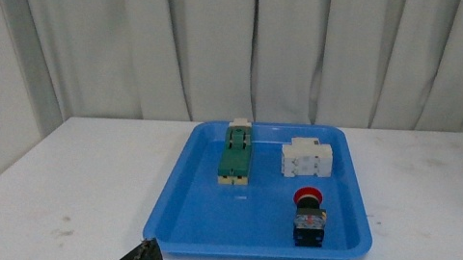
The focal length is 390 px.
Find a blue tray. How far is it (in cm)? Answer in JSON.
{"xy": [202, 218], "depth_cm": 51.4}
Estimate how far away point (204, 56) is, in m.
0.661
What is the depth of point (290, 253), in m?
0.423
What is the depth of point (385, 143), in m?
0.714
